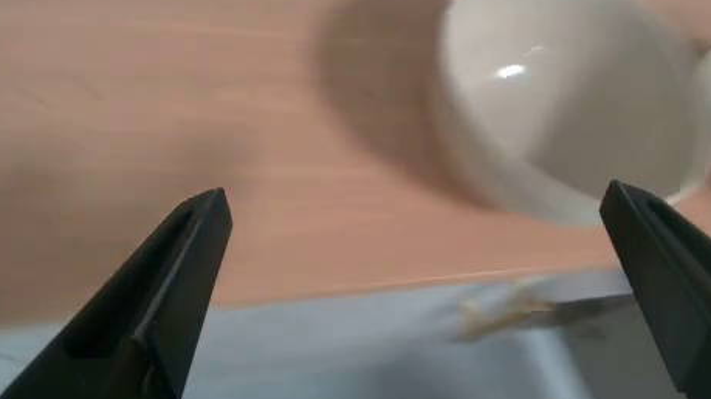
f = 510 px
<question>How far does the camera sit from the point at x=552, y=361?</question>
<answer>It's roughly 1023 millimeters from the lens.</answer>
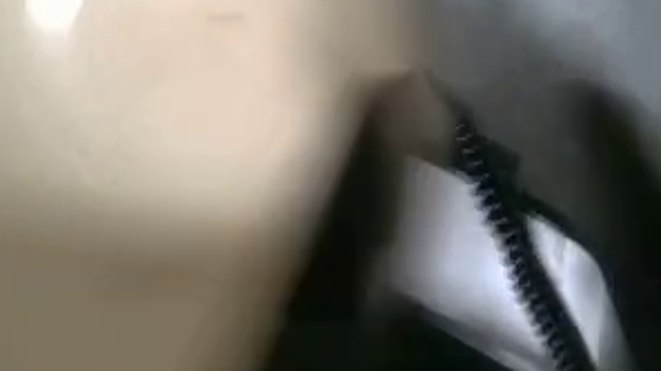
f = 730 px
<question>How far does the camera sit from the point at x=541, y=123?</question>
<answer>It's roughly 637 millimeters from the lens.</answer>
